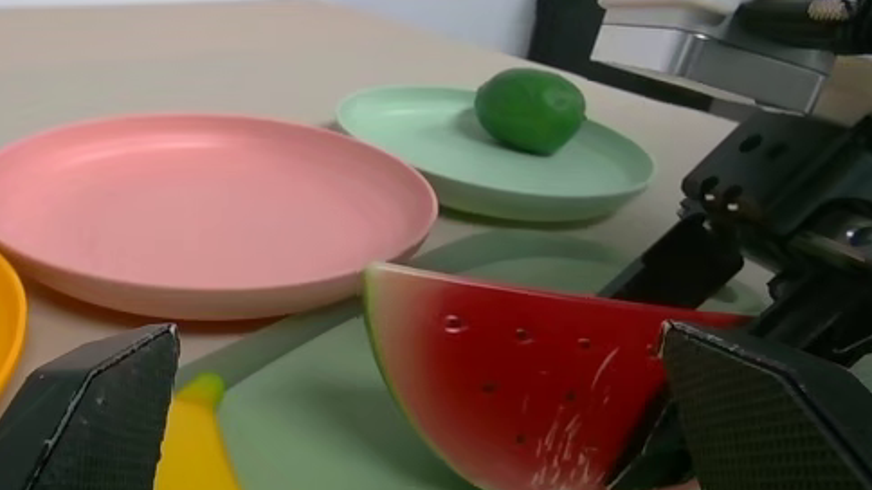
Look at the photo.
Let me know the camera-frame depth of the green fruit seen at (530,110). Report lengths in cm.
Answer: Looks like 45.7 cm.
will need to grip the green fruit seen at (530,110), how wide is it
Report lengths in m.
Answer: About 0.072 m across.
